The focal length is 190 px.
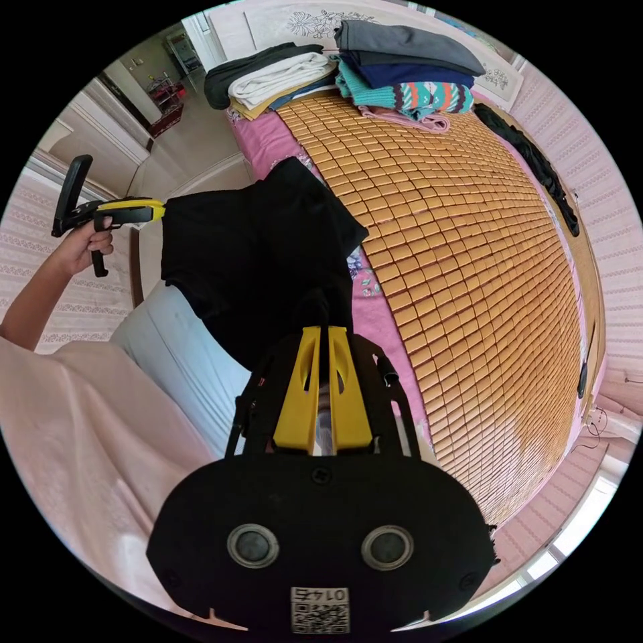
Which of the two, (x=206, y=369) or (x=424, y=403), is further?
(x=424, y=403)

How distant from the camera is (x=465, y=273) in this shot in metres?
0.307

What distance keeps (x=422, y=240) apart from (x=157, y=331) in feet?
1.569

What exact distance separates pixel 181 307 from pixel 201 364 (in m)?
0.091

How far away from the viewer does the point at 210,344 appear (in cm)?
26.0

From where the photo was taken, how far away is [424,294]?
310mm

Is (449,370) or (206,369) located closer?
(206,369)

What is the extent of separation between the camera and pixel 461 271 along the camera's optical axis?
0.308 metres

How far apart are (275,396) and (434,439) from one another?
410mm

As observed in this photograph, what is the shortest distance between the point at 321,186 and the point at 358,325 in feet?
0.881

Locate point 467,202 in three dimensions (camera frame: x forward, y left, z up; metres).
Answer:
(0.306, -0.358, 0.302)

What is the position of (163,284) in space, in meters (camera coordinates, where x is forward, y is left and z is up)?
(0.237, 0.253, 0.069)

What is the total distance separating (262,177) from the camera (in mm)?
340

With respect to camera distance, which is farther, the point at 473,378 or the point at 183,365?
the point at 473,378

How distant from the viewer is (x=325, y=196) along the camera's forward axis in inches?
11.25

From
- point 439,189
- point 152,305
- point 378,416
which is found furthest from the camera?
point 439,189

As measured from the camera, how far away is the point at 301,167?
29.4 cm

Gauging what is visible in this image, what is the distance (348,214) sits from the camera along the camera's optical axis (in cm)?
29.8

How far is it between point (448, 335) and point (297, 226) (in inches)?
13.29

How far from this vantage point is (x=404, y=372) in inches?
12.41

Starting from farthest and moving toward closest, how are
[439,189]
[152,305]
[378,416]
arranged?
[439,189]
[152,305]
[378,416]

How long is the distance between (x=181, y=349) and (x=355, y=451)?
272 millimetres

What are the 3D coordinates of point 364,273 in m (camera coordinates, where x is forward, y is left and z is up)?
(0.314, -0.078, 0.094)
